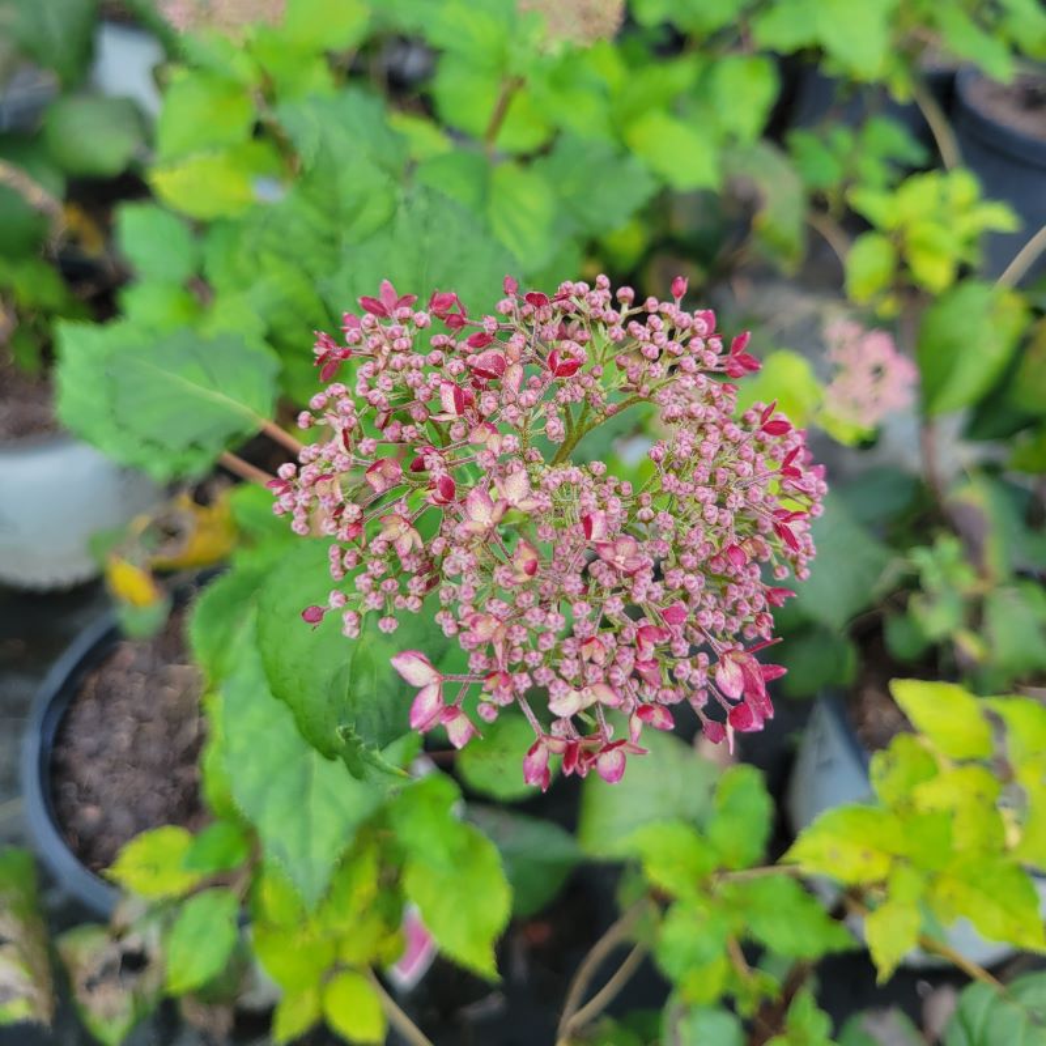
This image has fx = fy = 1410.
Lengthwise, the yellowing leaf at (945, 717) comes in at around 42 mm.
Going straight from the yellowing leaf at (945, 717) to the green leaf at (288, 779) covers 228 mm.
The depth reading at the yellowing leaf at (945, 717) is 494 mm.
